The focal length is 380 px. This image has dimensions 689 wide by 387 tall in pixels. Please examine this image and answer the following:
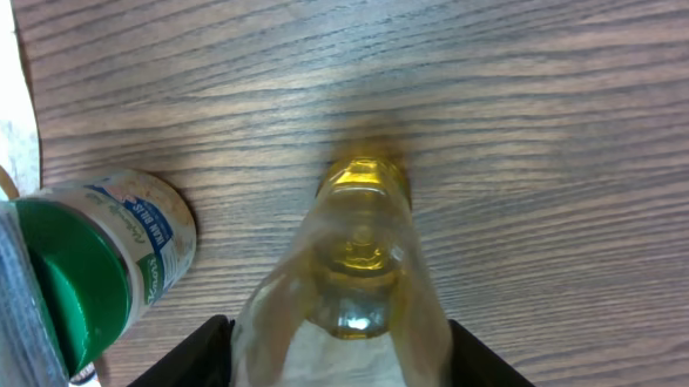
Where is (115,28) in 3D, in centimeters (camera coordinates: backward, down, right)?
(-17.8, -7.8, -10.7)

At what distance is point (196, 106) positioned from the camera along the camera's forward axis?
18.4 centimetres

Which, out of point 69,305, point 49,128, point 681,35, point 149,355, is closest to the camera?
point 69,305

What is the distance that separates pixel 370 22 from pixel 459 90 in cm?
5.0

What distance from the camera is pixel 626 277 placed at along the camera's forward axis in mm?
191

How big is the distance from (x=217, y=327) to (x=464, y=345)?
2.08 inches

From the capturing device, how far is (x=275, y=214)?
0.20 metres

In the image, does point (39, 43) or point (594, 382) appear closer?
point (39, 43)

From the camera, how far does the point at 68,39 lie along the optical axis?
18.0 cm

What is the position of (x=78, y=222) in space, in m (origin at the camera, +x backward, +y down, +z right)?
(-0.132, 0.010, -0.093)

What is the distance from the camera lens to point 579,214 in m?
0.18

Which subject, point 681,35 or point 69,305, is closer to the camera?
point 69,305

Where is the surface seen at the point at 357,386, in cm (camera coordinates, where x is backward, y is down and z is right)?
(-6.4, 3.3, 0.2)

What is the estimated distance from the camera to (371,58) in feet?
0.57

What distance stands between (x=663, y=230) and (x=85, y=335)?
249mm

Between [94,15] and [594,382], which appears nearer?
[94,15]

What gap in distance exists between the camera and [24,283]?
4.23 inches

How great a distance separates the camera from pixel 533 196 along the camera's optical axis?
0.18m

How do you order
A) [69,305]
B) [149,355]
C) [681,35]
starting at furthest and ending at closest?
[149,355]
[681,35]
[69,305]

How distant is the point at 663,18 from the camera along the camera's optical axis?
16.1 cm

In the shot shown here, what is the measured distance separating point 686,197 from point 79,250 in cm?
25.6

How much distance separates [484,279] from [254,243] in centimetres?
12.2

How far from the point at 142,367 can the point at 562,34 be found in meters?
0.28
